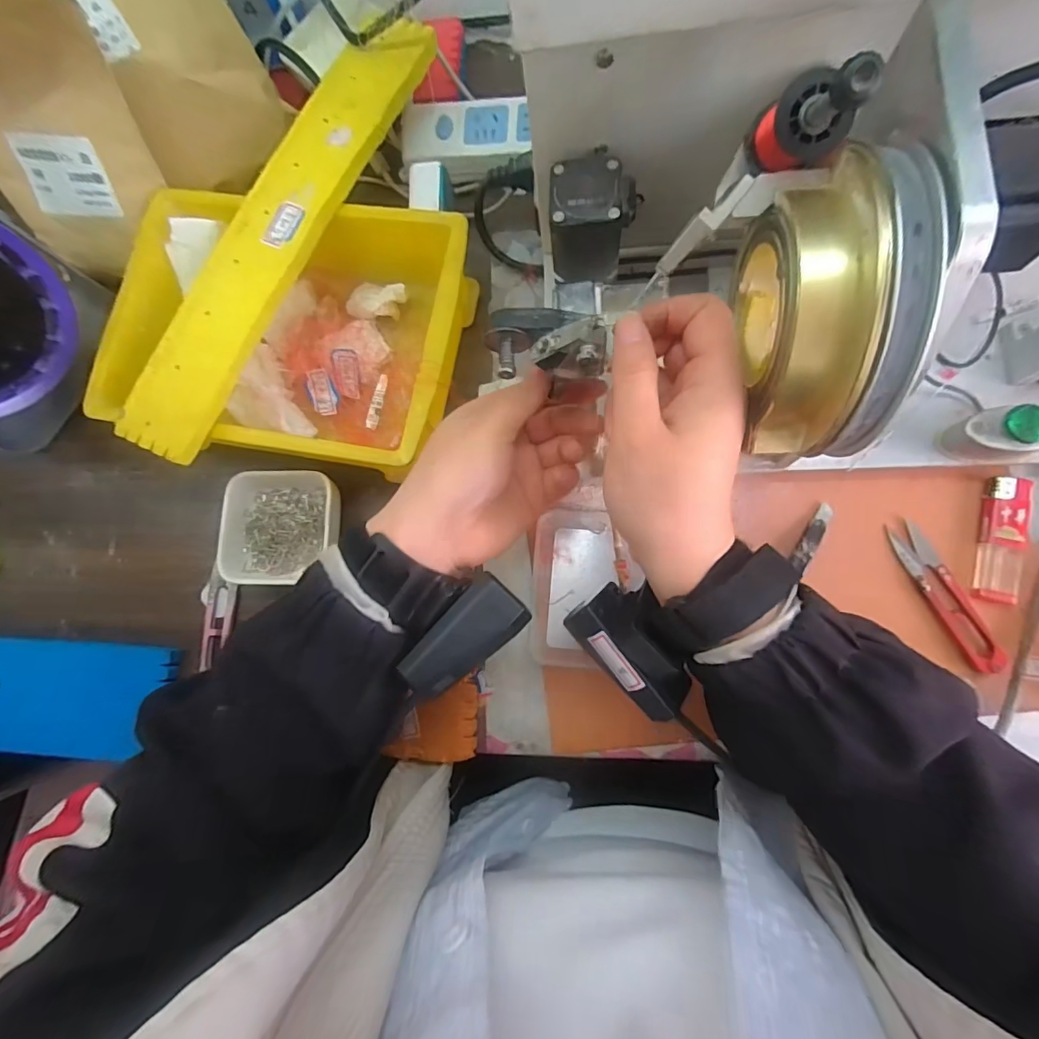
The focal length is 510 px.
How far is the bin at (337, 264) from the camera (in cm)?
37.6
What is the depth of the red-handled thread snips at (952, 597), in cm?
32.9
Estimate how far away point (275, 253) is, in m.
0.34
